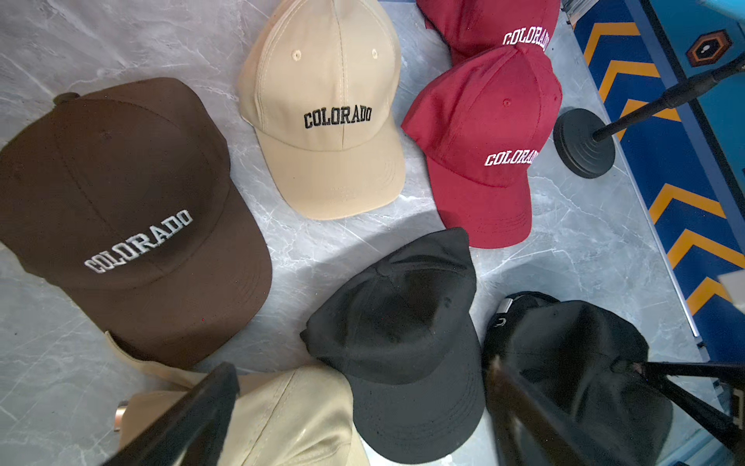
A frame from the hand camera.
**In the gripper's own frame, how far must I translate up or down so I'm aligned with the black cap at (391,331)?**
Move the gripper 9.1 cm down.

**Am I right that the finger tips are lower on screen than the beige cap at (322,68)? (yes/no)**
Yes.

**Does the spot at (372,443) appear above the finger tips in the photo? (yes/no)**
No.

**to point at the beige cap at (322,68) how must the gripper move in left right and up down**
Roughly 4.0 cm left and 10.3 cm up.

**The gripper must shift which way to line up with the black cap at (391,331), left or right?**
For the black cap at (391,331), it's right.

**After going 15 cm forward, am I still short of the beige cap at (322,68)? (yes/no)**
yes

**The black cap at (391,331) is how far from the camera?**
About 23.0 cm from the camera.

